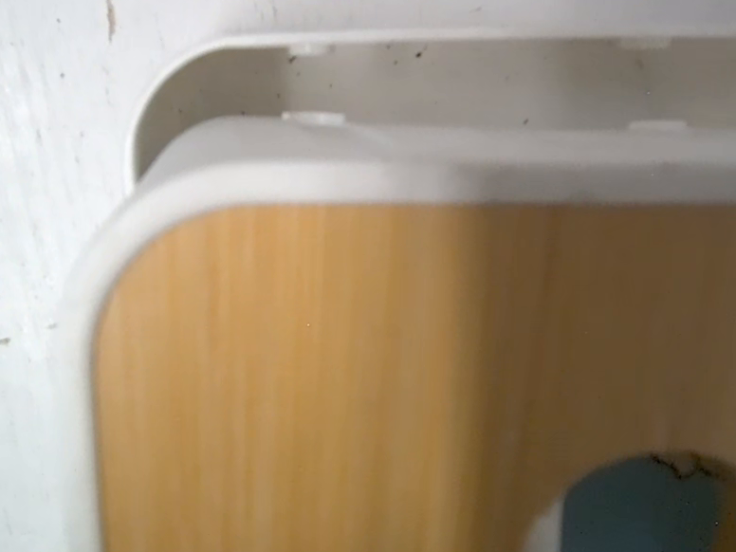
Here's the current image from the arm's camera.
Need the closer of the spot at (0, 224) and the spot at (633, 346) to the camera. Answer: The spot at (633, 346)
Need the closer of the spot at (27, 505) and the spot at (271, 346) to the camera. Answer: The spot at (271, 346)
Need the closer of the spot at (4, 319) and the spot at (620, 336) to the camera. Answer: The spot at (620, 336)
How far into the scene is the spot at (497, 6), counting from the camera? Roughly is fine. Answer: 16 cm
